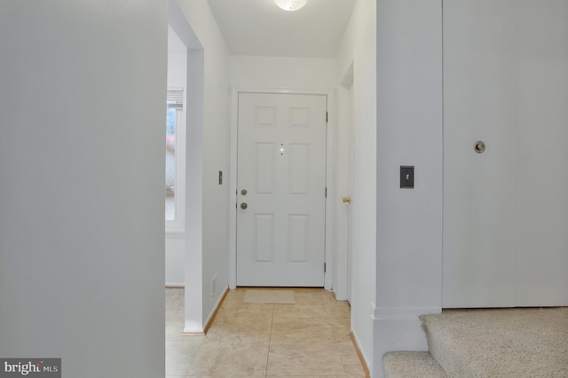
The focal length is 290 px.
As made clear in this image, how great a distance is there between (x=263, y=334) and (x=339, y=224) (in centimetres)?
119

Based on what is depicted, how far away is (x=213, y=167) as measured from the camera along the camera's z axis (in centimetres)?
240

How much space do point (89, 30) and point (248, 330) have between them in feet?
6.63

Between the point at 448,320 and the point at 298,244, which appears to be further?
the point at 298,244

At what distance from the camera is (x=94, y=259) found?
87 centimetres

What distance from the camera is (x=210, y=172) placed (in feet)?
7.63

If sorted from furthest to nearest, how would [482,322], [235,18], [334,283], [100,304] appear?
[334,283], [235,18], [482,322], [100,304]

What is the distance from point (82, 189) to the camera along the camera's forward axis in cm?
82

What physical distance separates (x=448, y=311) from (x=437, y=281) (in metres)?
0.18

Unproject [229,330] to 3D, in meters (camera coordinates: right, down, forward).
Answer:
(-0.40, 1.04, 2.16)

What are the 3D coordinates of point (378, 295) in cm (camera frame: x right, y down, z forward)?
(49, 56, 154)

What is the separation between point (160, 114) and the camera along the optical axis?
1356mm

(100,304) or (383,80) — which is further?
(383,80)

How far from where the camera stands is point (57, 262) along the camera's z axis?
0.73 meters

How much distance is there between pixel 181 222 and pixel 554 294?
2956 mm

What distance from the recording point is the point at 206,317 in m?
2.19

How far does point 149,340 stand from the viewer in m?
1.25

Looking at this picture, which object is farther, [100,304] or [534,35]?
[534,35]

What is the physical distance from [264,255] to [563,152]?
2.43 m

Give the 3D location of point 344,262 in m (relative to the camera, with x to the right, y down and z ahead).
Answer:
(0.57, 0.69, 2.76)

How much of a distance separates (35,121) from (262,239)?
2.52m

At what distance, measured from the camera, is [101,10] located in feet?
2.90

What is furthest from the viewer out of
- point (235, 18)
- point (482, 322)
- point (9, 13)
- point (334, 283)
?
point (334, 283)
